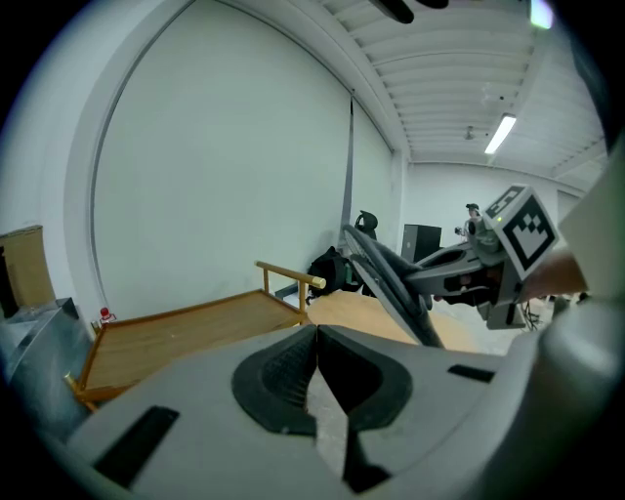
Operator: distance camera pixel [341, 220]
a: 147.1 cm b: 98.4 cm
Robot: a
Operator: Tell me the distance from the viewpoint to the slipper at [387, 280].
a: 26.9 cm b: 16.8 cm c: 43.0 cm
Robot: b
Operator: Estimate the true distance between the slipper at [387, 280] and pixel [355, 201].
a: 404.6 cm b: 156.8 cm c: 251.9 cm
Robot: b
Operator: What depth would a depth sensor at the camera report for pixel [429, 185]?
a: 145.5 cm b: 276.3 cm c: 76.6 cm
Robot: b
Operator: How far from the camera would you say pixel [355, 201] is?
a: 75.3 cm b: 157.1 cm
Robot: b
